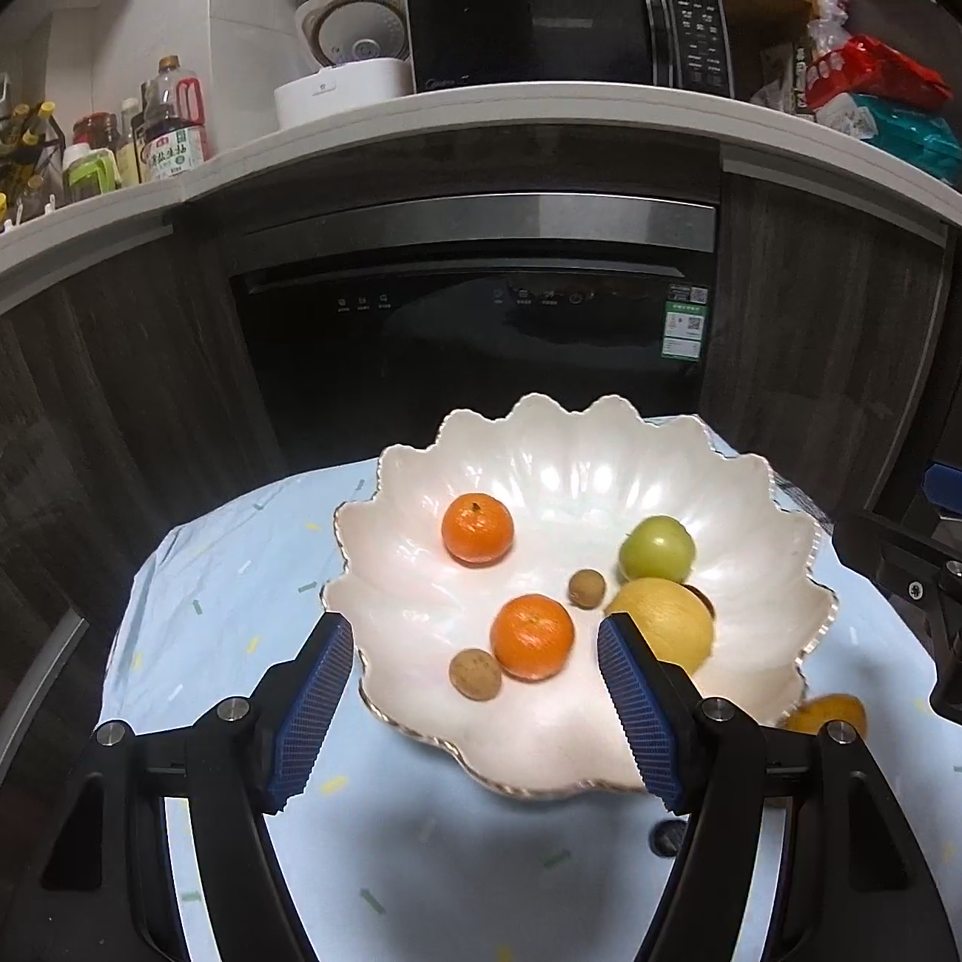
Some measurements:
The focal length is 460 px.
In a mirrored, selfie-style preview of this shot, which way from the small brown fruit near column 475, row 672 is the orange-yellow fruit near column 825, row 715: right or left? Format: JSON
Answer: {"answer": "left"}
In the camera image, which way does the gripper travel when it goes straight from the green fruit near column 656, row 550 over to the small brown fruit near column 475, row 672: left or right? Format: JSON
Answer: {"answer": "left"}
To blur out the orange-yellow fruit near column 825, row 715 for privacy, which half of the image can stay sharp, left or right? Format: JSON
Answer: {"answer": "left"}
